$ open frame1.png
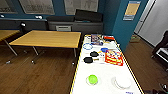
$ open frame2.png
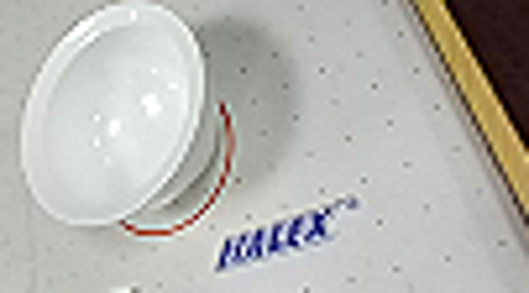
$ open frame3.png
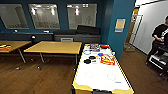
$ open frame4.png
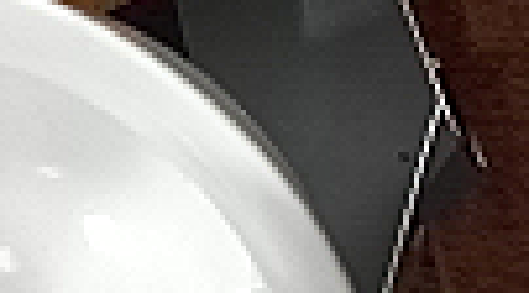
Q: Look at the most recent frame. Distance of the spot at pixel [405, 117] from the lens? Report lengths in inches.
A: 16.8
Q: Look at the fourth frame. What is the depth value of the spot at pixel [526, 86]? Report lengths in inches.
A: 26.2
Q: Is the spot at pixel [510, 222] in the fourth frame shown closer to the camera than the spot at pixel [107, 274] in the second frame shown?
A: No
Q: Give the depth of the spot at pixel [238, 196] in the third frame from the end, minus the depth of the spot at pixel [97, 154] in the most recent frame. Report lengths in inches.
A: 6.3
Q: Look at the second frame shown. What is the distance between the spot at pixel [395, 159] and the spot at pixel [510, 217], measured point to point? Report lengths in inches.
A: 2.4
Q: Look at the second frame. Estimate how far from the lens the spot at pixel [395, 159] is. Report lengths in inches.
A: 10.8
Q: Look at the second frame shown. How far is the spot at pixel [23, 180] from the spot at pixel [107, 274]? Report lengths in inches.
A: 5.4
